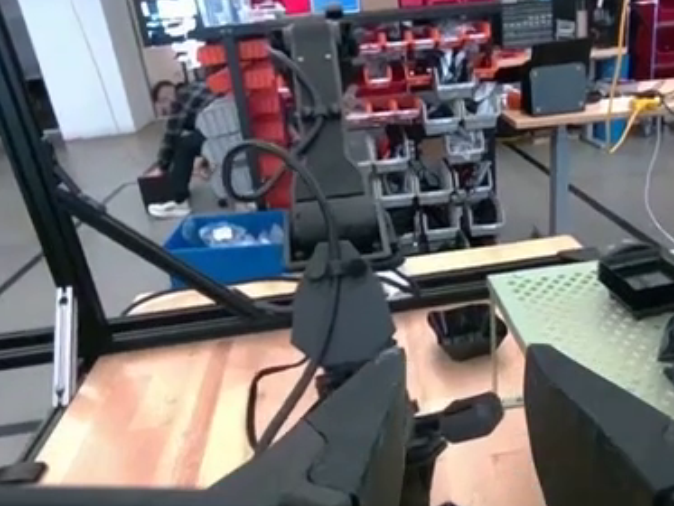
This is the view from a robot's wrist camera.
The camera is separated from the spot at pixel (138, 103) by 5.537m.
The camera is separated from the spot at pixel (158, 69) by 5.631m.
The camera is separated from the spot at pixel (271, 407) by 0.658m.
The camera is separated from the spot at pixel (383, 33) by 2.171m.
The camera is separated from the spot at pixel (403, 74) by 2.211m.
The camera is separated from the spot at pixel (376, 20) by 2.088m.
